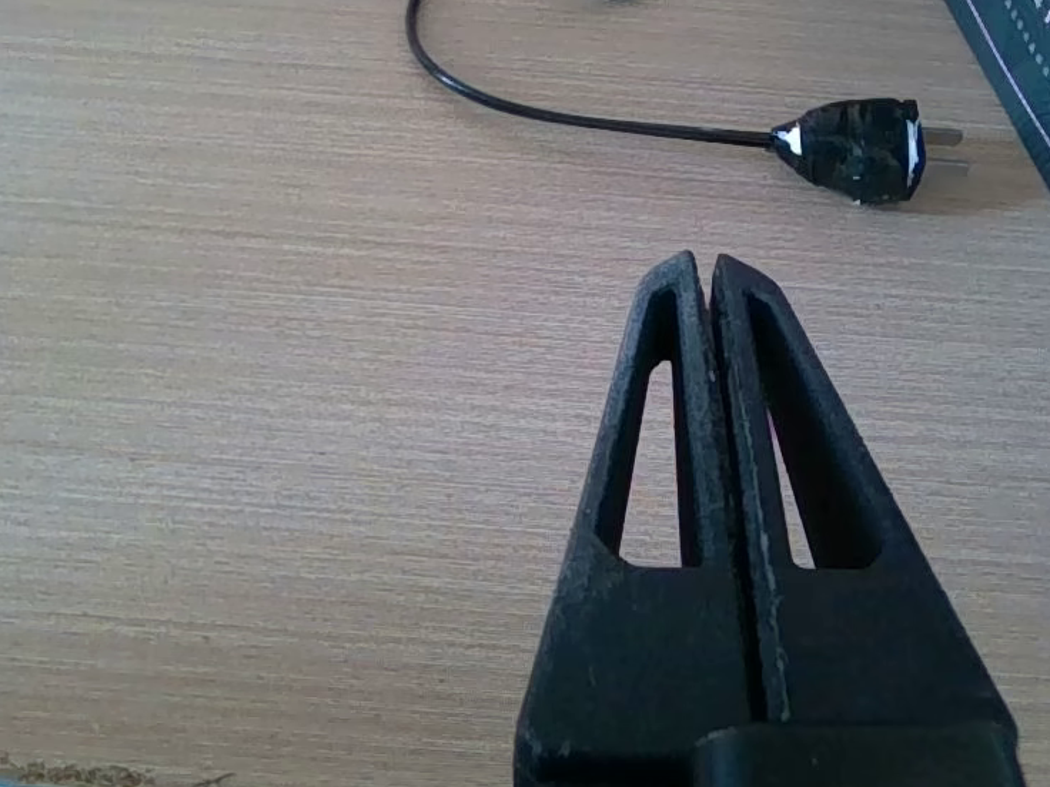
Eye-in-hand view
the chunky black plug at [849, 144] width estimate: 2.7 cm
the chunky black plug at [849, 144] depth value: 26.5 cm
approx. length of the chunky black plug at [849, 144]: 4.3 cm
